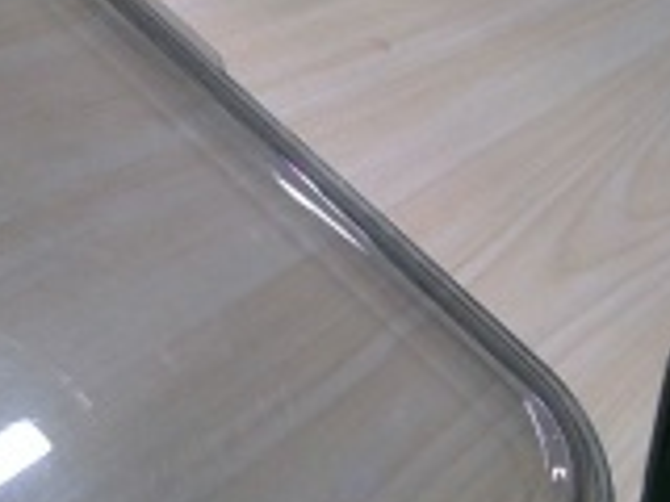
Operator: Are the camera and the surface at [605, 345] separated by more than 4 in?
Robot: Yep.
Operator: Which is closest to the camera between the surface at [282, 378] and the surface at [31, 27]?
Robot: The surface at [282, 378].
Operator: Can you tell how far the surface at [575, 420] is from the camera?
Robot: 7.8 in.
Operator: What's the camera's distance to the surface at [261, 483]?
Robot: 6.1 in.
Operator: distance from camera to the surface at [337, 353]?
Robot: 7.2 in.
Operator: What's the range from the camera to the surface at [588, 69]?
Robot: 12.3 in.
Operator: I'd like to know the distance between the surface at [588, 69] and the surface at [605, 345].
Robot: 4.7 in.
